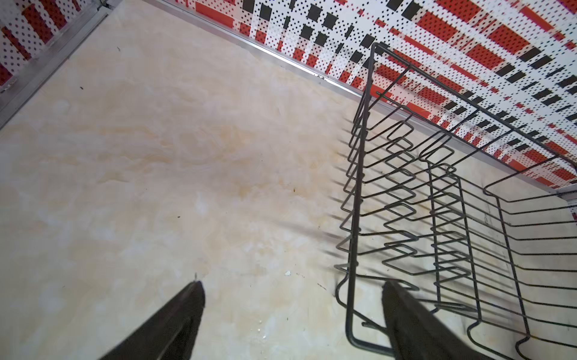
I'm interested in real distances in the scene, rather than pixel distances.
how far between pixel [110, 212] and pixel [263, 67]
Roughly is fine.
0.29 m
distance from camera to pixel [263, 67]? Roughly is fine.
0.35 m
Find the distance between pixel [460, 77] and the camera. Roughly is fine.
0.41 m
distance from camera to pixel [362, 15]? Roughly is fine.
0.34 m
